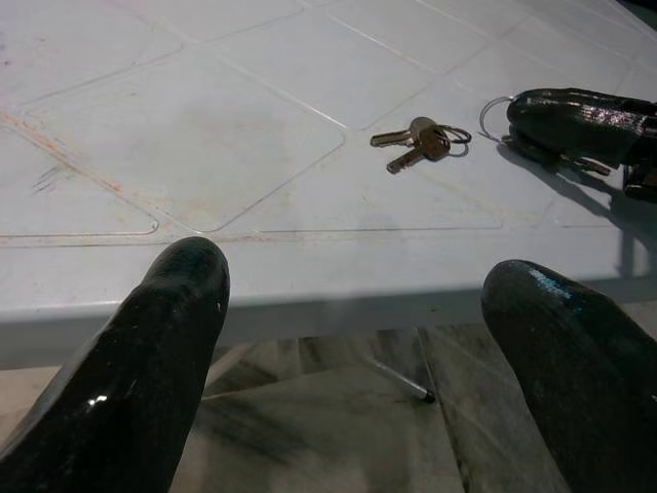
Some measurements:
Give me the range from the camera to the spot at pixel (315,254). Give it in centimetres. Somewhere near 19.1 centimetres.
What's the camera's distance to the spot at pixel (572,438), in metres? Around 0.070 metres.
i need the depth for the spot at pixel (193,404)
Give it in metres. The depth is 0.076 metres.
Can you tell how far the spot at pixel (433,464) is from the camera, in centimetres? I'd estimate 85.9 centimetres.
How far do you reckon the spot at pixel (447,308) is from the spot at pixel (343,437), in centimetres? Looks like 74.3 centimetres.
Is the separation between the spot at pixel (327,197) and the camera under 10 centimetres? Nope.
